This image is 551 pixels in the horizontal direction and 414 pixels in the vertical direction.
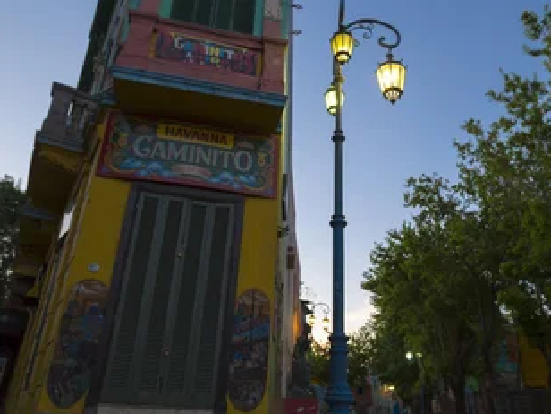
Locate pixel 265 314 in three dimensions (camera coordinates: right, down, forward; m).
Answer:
(-0.14, 1.56, 7.48)

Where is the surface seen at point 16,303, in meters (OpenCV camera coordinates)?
(-11.80, 4.40, 24.02)

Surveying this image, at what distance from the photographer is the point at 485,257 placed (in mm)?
23559

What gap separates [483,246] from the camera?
23.3 meters

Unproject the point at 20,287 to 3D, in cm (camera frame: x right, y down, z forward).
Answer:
(-1002, 315, 2065)

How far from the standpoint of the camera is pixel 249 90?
7.73 m

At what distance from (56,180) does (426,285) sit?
22.1m

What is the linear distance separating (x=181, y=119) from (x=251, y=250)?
2368 mm

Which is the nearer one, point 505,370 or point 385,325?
point 505,370

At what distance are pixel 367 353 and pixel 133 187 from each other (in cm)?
5193

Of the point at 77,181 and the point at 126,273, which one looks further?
the point at 77,181

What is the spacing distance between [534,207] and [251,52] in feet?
43.7

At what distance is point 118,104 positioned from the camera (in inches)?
313

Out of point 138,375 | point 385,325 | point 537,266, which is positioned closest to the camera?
point 138,375

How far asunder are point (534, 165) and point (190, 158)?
50.3 feet

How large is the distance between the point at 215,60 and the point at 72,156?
12.0ft

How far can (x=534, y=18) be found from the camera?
1700cm

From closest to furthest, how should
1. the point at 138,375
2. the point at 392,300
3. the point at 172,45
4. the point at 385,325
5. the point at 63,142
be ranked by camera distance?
the point at 138,375 < the point at 172,45 < the point at 63,142 < the point at 392,300 < the point at 385,325

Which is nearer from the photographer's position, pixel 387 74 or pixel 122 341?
pixel 122 341

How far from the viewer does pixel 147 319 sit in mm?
7199

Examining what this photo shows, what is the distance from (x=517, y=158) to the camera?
1912 cm

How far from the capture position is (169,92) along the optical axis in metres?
7.64

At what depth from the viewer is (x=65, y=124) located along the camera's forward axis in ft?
32.0
